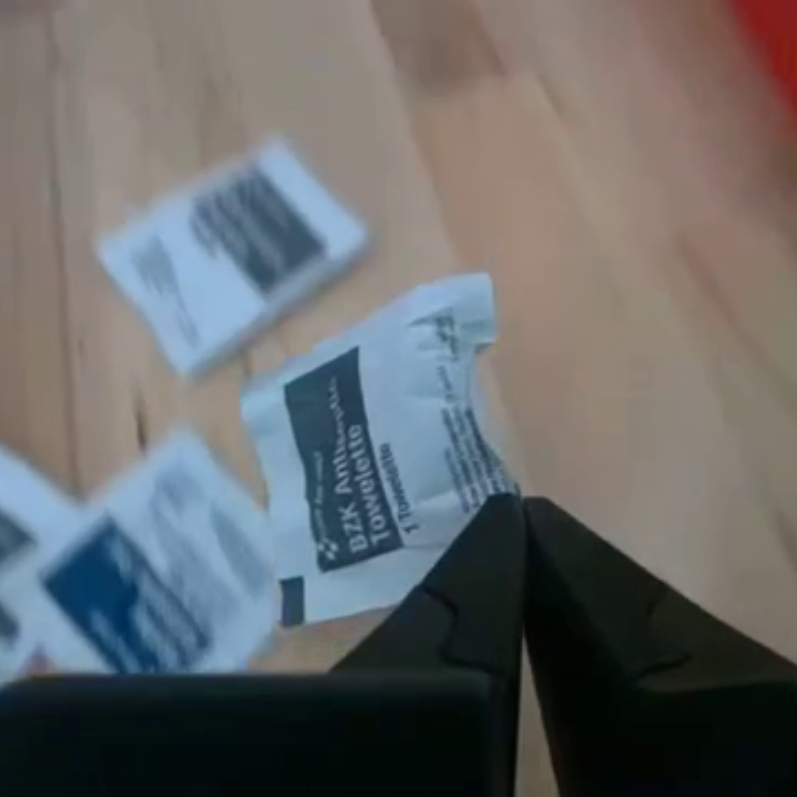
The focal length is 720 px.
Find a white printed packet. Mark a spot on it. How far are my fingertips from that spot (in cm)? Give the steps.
Where the fingertips would meet: at (523, 523), depth ~ 10.9 cm
White printed packet: at (253, 235), depth ~ 18.3 cm
Ahead = object depth - fingertip depth = 18.3 - 10.9 = 7.4 cm
Right of the fingertips ~ -6.1 cm
Down from the fingertips ~ -6.0 cm
Total distance = sqrt(ahead**2 + right**2 + down**2) = sqrt(7.4**2 + (-6.1)**2 + (-6.0)**2) = 11.3 cm
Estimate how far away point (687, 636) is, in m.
0.064
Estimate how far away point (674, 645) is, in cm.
6.3
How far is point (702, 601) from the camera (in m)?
0.138
